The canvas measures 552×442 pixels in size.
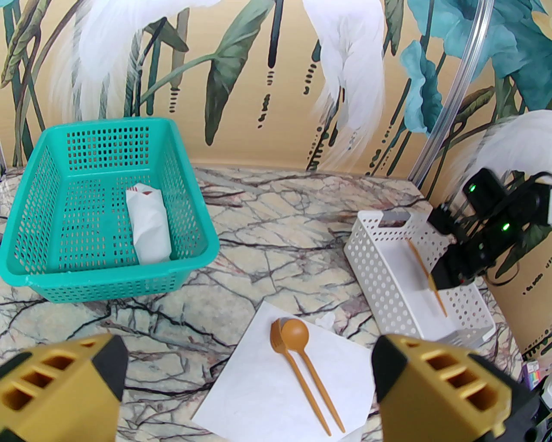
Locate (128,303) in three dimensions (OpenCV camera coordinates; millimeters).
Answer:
(-159, 118, 336)

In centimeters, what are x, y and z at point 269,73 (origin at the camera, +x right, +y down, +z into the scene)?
(3.7, -27.7, 52.5)

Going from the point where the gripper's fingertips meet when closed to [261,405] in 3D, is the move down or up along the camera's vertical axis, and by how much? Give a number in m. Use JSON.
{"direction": "down", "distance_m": 0.176}

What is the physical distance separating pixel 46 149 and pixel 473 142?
102.6cm

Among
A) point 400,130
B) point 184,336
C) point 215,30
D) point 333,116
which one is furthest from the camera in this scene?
point 400,130

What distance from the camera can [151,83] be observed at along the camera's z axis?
0.480 meters

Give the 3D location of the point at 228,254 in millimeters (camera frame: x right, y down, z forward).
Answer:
(-34, 64, 439)

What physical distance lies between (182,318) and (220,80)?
425 millimetres

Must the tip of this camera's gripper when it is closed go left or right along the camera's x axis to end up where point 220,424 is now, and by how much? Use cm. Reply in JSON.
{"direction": "left", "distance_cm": 2.8}

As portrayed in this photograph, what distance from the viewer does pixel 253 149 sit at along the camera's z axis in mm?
642

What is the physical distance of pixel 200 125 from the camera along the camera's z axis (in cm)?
56.9

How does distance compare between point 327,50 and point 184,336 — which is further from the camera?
point 327,50

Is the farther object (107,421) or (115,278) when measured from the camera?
(115,278)

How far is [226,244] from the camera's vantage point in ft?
1.490

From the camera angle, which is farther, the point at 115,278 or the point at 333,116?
the point at 333,116

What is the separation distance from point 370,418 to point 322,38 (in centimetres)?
66.0

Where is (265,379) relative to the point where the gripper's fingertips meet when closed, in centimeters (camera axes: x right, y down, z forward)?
(2.3, 15.3, 20.8)

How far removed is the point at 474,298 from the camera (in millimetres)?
378

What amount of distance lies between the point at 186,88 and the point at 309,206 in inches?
13.33

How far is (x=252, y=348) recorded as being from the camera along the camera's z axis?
1.081 feet

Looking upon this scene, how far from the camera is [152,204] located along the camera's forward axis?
43.6 centimetres

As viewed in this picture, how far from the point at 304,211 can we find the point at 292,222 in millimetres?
44

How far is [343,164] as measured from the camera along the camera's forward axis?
738 mm

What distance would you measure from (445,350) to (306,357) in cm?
29.4

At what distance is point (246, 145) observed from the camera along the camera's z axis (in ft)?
2.071

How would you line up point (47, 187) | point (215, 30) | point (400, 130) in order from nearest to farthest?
point (47, 187), point (215, 30), point (400, 130)

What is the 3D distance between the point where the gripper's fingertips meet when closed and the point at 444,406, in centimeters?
7.2
